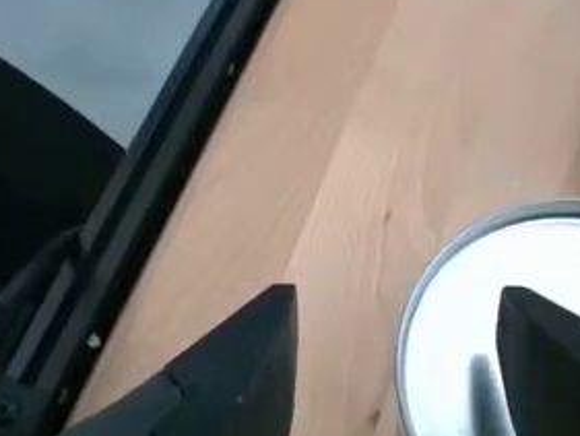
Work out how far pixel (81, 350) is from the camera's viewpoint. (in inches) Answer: 8.9 in
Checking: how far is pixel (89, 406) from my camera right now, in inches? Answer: 8.8 in
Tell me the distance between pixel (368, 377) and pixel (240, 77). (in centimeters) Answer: 13.0 cm
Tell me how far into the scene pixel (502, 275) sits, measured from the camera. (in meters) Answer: 0.125 m
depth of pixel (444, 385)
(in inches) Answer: 4.7 in
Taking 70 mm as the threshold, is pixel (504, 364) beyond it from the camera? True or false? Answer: True
